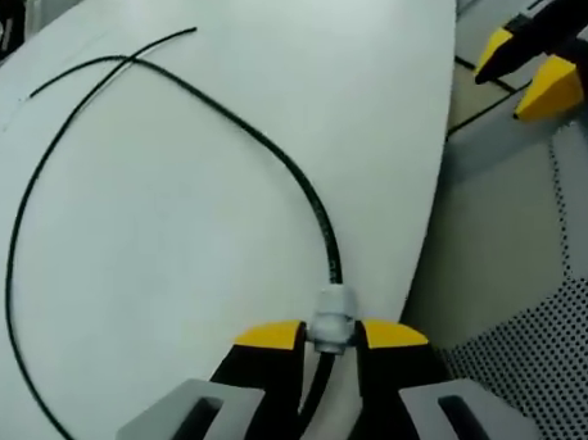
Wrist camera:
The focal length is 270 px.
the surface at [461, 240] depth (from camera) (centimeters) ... 16.8
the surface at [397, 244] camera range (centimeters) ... 17.0
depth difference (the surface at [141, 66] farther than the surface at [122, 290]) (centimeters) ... 10.3
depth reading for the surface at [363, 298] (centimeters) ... 15.5
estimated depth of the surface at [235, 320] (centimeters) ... 14.7
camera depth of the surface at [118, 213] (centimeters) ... 17.1
